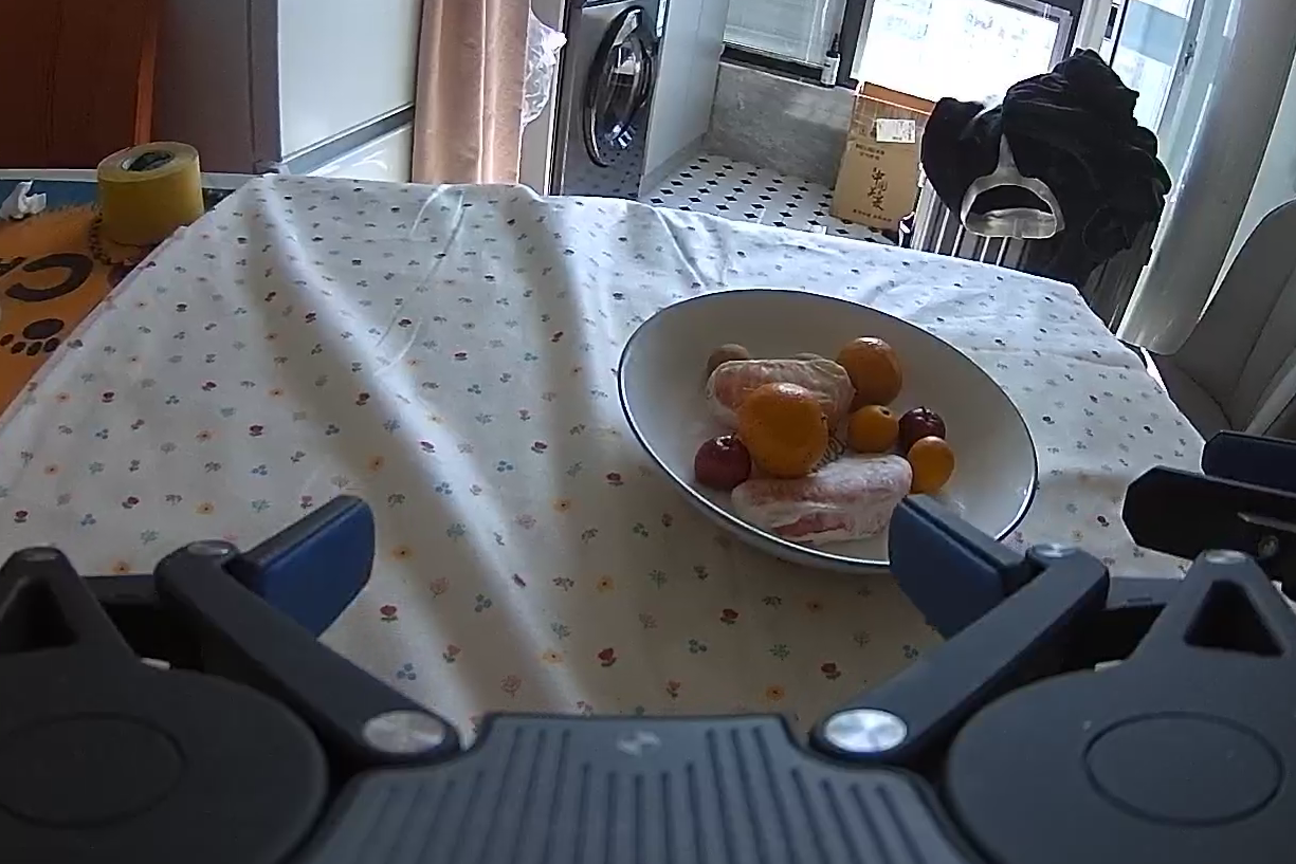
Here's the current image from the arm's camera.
Any idea how wide the small orange fruit at <782, 423> is?
roughly 4.0cm

I'd like to know the distance between the small orange fruit at <782, 423> and the yellow tape roll at <147, 184>.
roughly 43.7cm

Checking: how far is the cardboard box at <876, 189> from my camera right now?
roughly 247.3cm

Of the small orange fruit at <782, 423> and the yellow tape roll at <147, 184>, which one is farther from the camera?
the yellow tape roll

